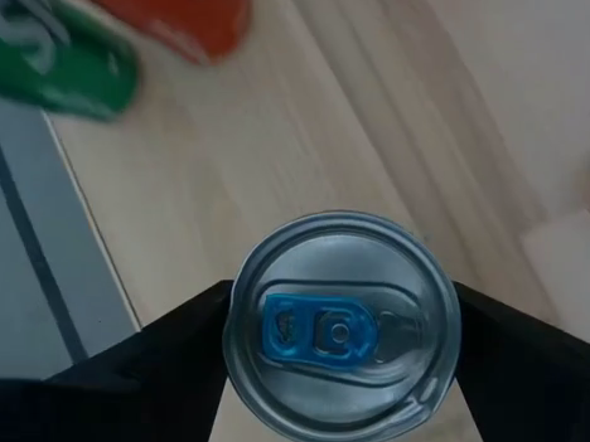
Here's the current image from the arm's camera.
I need to center on the red can at [199, 27]. Shift left or right?
=> left
how far from the slim can at [343, 333] are the gripper tips right now
In centimetres, please.
=> 2.4 cm
Report fingertip-to-green can at [20, 49] range. In centimetres, please.
=> 19.8 cm
My hand camera: how far up or down to the red can at [199, 27] from my aim? In centimetres, please.
=> up 8.4 cm
What's the forward offset of the red can at [199, 27] from the fingertips along the tool axis? In centimetres, please.
=> 14.4 cm
